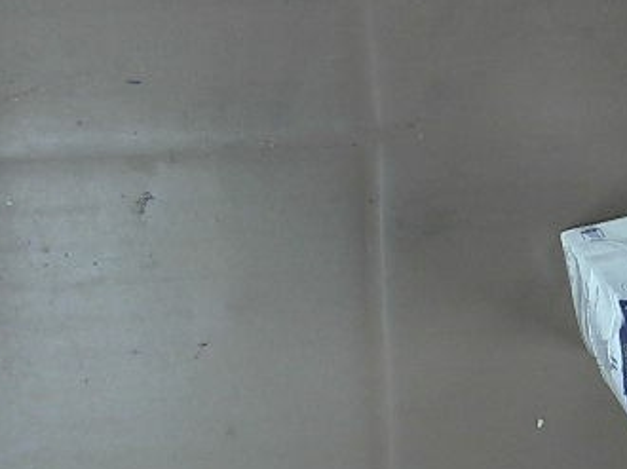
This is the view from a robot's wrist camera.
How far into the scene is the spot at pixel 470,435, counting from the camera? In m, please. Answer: roughly 0.485m
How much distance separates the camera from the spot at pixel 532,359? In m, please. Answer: roughly 0.473m
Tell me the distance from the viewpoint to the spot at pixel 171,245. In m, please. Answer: roughly 0.468m
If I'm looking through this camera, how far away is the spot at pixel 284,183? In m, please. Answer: roughly 0.458m
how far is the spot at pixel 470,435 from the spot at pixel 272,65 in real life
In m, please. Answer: roughly 0.227m
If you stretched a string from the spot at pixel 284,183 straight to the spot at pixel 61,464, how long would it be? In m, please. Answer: roughly 0.201m
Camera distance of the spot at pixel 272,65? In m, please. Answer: roughly 0.444m
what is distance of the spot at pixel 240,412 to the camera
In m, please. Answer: roughly 0.488m
